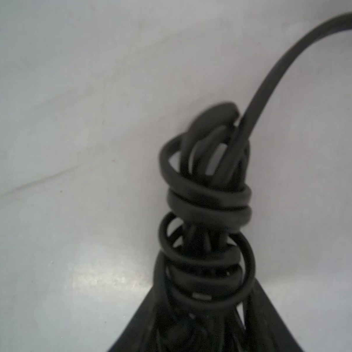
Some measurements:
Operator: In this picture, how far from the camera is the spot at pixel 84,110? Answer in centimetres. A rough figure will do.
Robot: 8 cm
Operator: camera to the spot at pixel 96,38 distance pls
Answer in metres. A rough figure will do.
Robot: 0.08 m
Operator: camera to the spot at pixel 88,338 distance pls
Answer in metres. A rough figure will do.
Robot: 0.11 m
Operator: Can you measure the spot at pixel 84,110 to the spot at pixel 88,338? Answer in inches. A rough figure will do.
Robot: 4 in
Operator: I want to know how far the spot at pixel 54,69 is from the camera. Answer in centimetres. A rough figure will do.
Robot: 8 cm
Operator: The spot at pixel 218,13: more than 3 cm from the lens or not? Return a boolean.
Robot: true
